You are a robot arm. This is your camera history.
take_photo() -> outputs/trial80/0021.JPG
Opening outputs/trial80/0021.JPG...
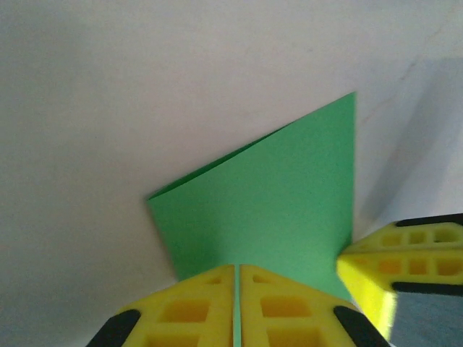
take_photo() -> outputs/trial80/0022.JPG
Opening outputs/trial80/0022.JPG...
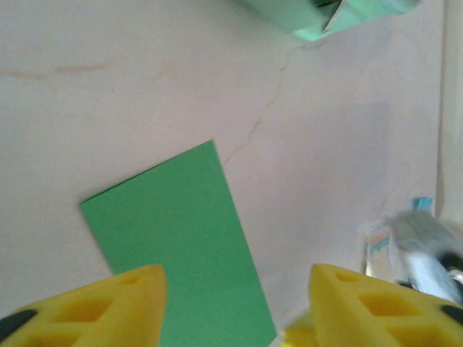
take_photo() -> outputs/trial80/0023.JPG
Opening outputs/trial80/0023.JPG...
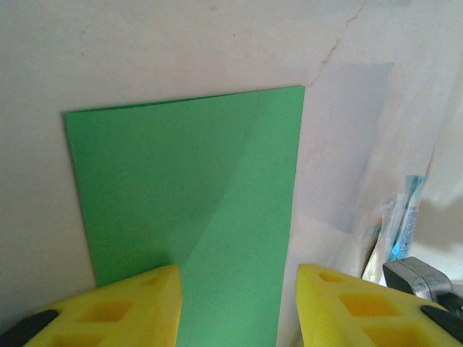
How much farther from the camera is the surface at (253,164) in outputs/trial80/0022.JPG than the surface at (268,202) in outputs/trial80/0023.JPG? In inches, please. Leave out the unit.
4.3
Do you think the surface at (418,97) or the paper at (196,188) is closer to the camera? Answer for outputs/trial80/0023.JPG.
paper at (196,188)
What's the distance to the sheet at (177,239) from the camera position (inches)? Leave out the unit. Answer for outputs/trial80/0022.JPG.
7.6
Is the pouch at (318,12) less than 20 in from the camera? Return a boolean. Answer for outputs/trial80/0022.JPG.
True
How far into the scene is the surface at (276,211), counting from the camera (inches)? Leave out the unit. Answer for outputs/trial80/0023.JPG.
5.4
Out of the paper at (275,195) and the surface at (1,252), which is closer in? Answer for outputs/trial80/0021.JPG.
surface at (1,252)
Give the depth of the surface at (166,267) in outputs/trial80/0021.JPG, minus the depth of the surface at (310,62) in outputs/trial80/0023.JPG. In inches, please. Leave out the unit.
-1.2
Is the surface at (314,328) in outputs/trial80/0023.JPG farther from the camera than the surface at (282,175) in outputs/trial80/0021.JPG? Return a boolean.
False
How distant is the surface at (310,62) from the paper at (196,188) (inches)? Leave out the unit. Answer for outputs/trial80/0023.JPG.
3.0
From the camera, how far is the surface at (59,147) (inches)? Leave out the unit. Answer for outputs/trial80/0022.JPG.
5.7
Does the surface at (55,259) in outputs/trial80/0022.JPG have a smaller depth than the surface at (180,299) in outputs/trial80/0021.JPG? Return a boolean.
False
